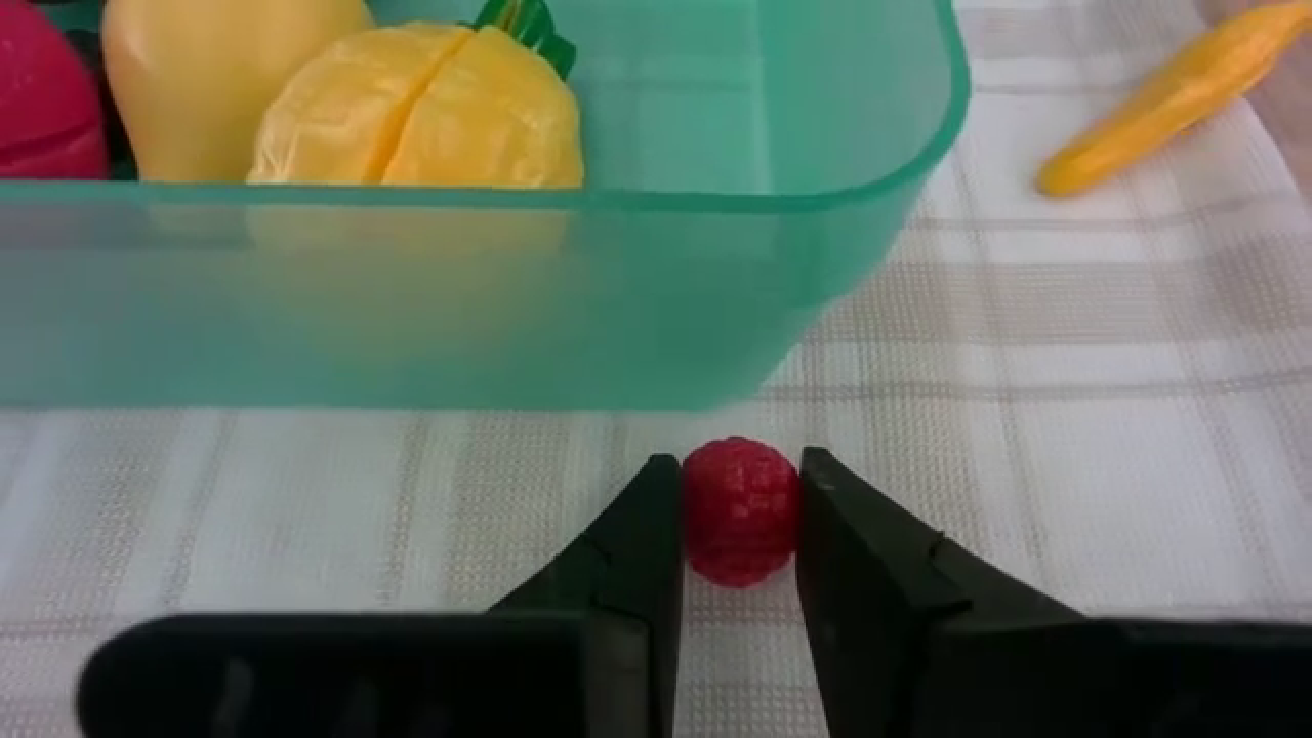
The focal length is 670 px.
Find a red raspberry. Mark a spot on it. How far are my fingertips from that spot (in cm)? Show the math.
Where the fingertips would meet: pixel (723, 492), depth: about 11.0 cm
Red raspberry: pixel (741, 478), depth: about 9.6 cm
Forward = object depth - fingertip depth = 9.6 - 11.0 = -1.4 cm
Right of the fingertips: about 0.1 cm
Down from the fingertips: about -0.4 cm
Straight-line distance = sqrt(forward^2 + right^2 + down^2) = sqrt((-1.4)^2 + 0.1^2 + (-0.4)^2) = 1.5 cm
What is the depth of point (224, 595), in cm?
10.5
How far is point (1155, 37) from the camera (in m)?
0.16
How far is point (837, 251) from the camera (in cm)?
6.9
